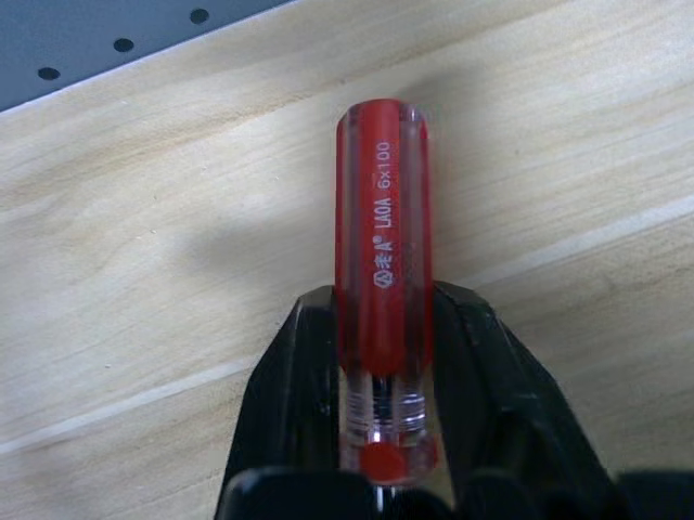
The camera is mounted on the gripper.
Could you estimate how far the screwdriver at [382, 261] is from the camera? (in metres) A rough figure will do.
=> 0.09
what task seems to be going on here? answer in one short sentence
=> the gripper seems to be picking up or holding a screwdriver by its handle.
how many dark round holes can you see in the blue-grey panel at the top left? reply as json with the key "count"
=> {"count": 3}
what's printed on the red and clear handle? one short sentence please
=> it has white printing with a logo and the text "laoa 6x100".
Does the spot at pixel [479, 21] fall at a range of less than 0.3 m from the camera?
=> Yep
